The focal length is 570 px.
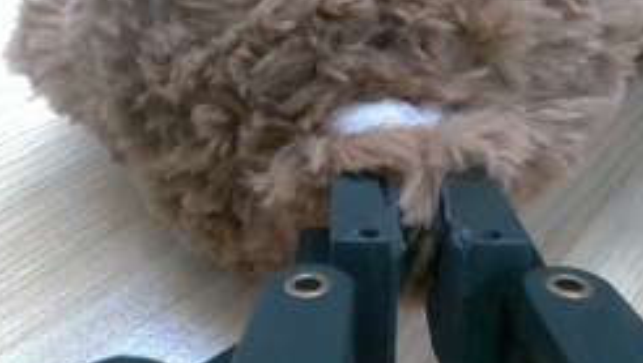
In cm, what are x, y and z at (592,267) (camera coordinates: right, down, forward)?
(8.8, 2.8, 17.7)

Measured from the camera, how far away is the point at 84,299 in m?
0.158

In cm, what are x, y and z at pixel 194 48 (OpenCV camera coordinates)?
(-2.4, -2.6, 11.4)

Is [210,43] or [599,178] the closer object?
[210,43]

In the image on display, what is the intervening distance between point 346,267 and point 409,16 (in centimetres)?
5.0

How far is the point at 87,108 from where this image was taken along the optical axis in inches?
5.61

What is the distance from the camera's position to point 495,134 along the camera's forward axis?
102mm

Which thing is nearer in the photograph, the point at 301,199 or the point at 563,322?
the point at 563,322

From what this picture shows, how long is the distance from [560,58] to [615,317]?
0.200 ft

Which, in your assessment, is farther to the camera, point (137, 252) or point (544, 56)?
point (137, 252)

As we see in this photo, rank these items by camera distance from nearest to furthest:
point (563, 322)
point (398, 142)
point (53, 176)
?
point (563, 322), point (398, 142), point (53, 176)

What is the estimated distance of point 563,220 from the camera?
188 mm

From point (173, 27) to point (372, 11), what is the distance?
39 millimetres

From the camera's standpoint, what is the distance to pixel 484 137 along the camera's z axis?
0.334ft

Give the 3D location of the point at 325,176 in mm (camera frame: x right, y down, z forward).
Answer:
(1, -1, 103)

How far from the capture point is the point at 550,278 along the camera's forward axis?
7.4 cm

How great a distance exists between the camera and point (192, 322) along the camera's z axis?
156mm

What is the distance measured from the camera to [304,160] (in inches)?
4.18

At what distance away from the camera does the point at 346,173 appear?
10.1cm

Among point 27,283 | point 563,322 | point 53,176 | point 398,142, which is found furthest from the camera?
point 53,176
